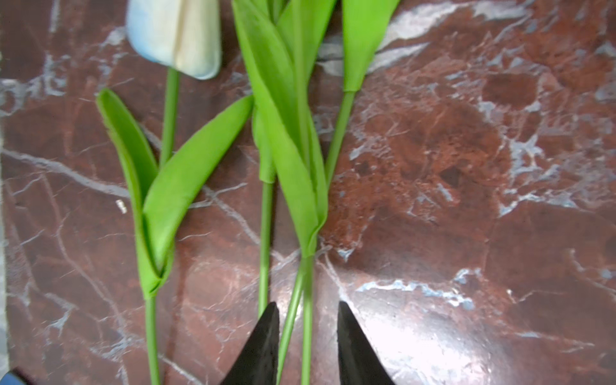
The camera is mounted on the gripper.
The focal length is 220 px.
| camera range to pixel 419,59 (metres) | 0.10 |
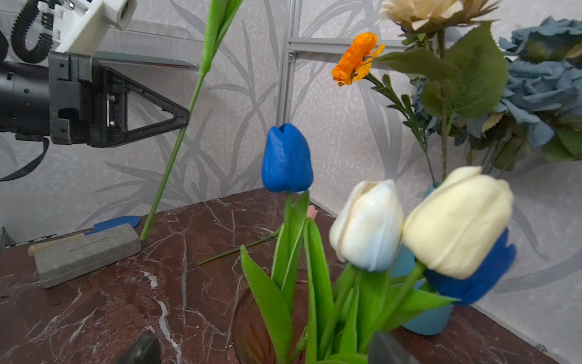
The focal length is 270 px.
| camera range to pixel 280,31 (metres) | 0.79 |
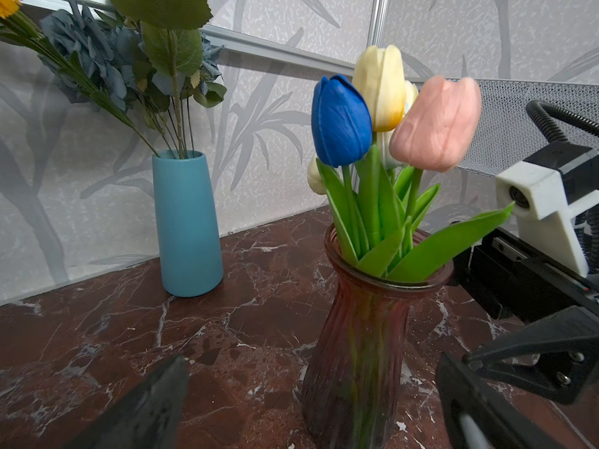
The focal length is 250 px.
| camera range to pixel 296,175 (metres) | 0.78 |
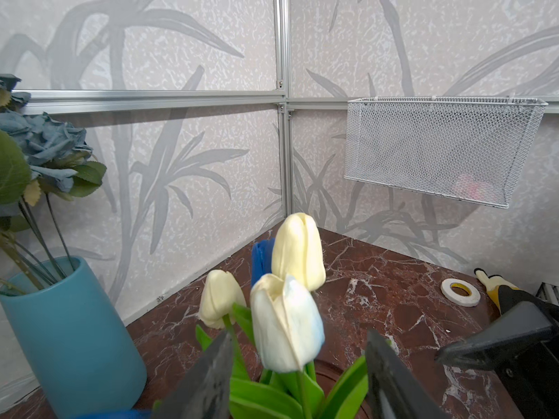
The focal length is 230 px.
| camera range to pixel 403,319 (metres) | 0.45 |
